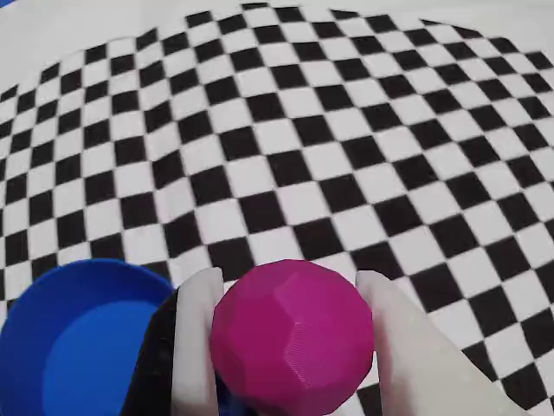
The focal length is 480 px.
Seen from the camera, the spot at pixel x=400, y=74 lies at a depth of 0.275 m.
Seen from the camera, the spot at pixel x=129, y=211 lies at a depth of 0.223 m.
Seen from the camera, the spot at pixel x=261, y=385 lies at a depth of 0.080 m.
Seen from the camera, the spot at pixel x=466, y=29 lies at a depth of 0.303 m.
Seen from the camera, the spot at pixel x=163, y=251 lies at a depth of 0.212 m.
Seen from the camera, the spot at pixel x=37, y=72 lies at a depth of 0.287 m.
